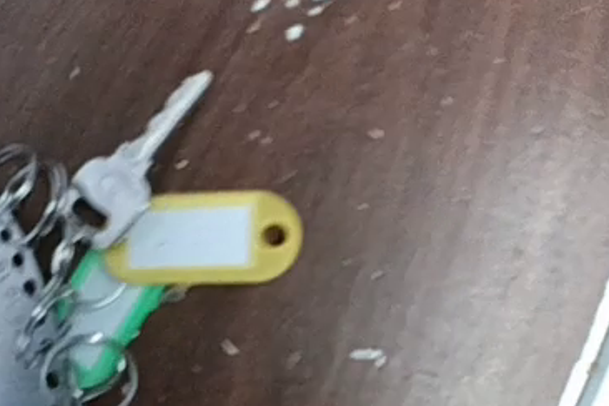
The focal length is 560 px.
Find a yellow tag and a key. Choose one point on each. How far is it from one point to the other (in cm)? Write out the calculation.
Yellow tag: at (202, 237), depth ≈ 13.6 cm
Key: at (113, 185), depth ≈ 13.6 cm
Offset in the image plane ≈ 2.6 cm
Depth offset = 13.6 - 13.6 = 0.0 cm
Distance = √(offset in the image plane² + depth offset²) = √(2.6² + 0.0²) = 2.6 cm
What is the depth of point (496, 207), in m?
0.132
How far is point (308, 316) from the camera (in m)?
0.134
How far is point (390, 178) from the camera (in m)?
0.135
